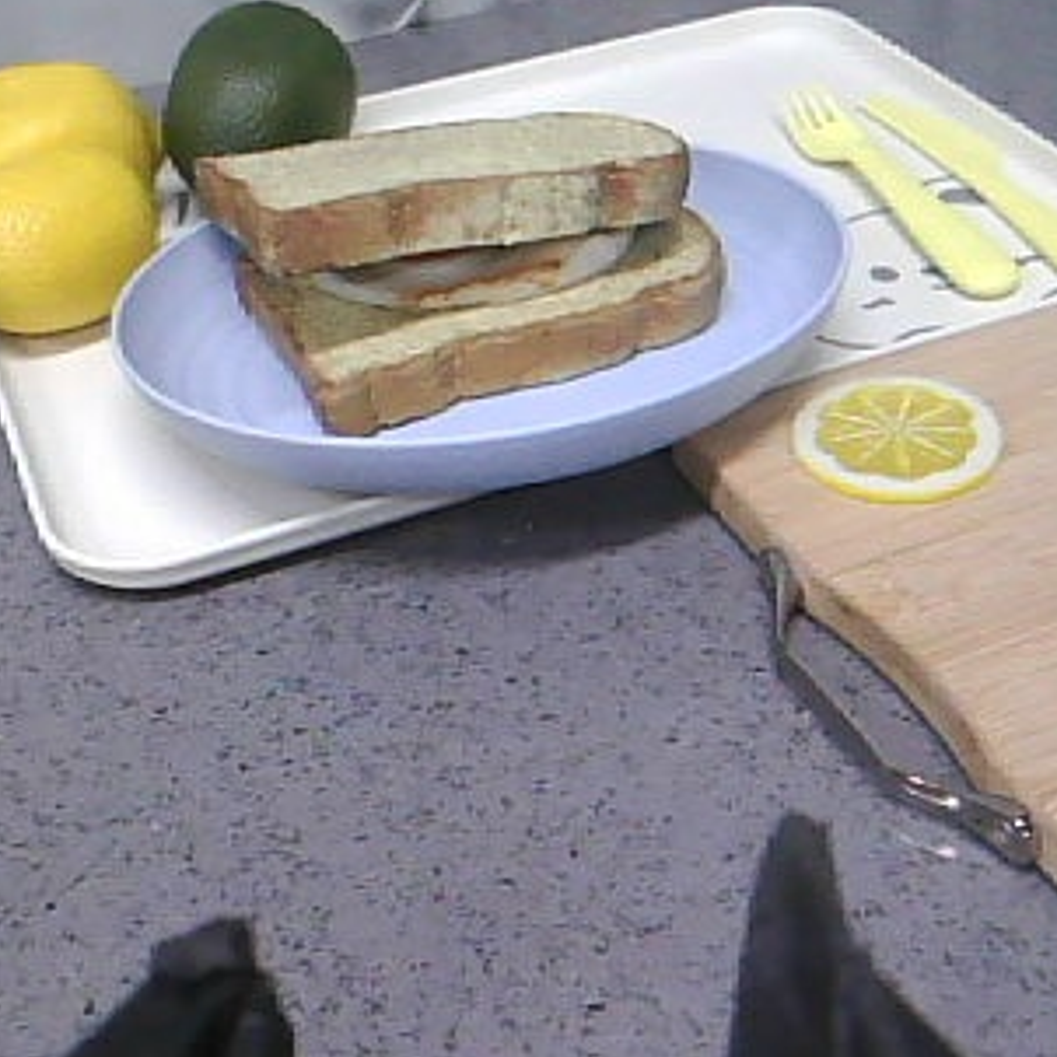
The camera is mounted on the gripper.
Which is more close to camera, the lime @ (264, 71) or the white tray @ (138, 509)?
The white tray
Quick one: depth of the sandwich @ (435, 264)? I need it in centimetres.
Around 51.5cm
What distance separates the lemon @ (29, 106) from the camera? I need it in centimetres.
Around 59.0cm
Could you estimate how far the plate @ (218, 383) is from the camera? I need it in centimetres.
Around 53.7cm
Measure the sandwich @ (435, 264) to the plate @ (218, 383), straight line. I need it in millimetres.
Around 79mm
